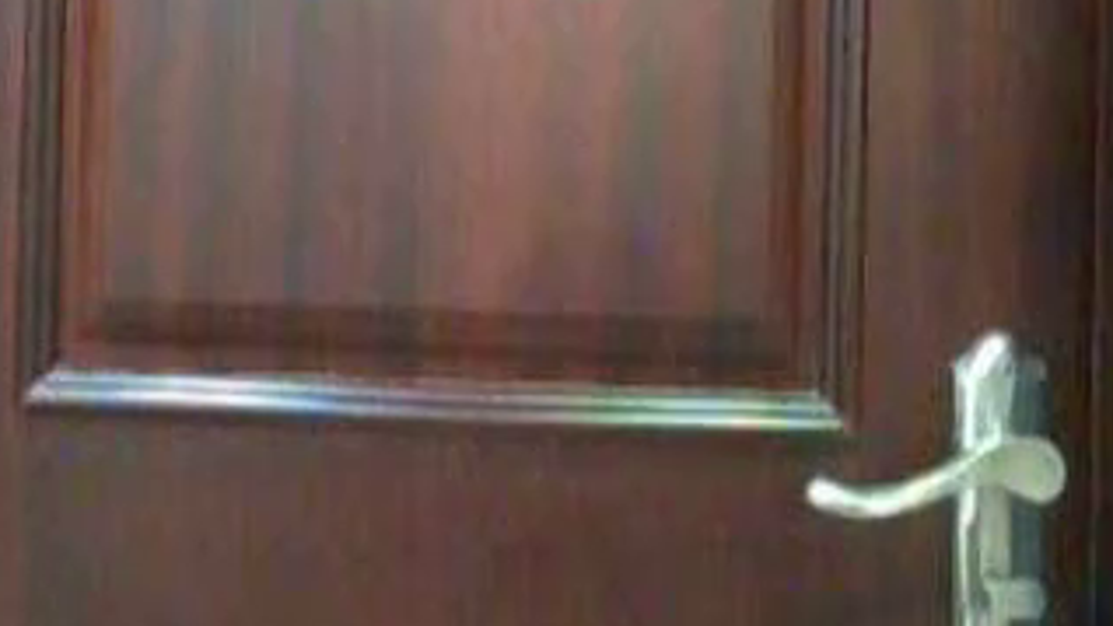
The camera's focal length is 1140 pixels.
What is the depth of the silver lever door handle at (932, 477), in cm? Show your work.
Physical span ≈ 11.8 cm
Opposite edges: (806, 491), (1063, 464)
Span in pixels = sqrt((1063 - 806)^2 + (491 - 464)^2) = 258 px
Depth = focal length * physical span / span in pixels = 1140 * 11.8 / 258 = 52.1 cm
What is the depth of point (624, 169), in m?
0.578
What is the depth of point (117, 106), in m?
0.607
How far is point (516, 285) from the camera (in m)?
0.584
